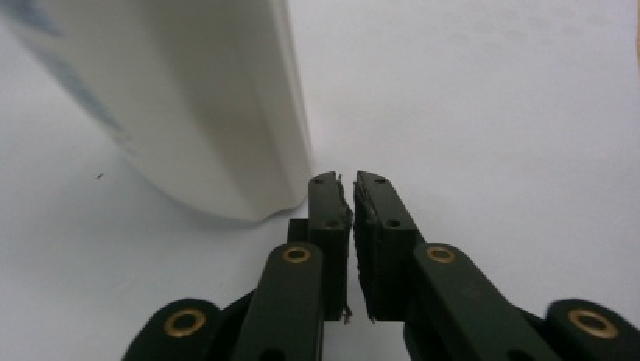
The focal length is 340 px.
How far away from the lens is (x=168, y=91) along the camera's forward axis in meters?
0.07

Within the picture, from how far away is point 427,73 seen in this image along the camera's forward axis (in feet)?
0.57

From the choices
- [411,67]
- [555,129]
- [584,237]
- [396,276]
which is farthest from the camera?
[411,67]

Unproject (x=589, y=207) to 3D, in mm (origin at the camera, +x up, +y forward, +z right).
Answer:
(-11, 133, 106)

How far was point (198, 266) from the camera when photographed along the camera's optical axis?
130 mm

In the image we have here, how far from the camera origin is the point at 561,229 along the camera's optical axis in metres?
0.13

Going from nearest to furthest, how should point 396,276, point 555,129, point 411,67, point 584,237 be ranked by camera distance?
point 396,276, point 584,237, point 555,129, point 411,67

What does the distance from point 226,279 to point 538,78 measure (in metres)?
0.17

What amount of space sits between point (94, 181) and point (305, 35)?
133 mm

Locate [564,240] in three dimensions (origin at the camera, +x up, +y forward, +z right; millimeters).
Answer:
(-23, 127, 92)

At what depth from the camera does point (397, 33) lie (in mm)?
190

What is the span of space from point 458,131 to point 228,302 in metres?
0.12

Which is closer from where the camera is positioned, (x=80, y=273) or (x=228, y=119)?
(x=228, y=119)

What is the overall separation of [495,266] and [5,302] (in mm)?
184

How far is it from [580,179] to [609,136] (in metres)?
0.03

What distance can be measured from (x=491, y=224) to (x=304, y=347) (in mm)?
109

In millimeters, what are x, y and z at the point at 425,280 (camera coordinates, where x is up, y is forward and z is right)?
(-19, 64, 20)

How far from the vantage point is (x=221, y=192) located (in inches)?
4.49

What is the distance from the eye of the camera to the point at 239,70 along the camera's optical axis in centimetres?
7.6

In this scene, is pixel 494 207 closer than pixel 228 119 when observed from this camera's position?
No

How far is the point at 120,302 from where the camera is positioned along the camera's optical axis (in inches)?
4.90

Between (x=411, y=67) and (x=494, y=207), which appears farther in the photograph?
(x=411, y=67)

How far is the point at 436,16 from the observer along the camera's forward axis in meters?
0.20
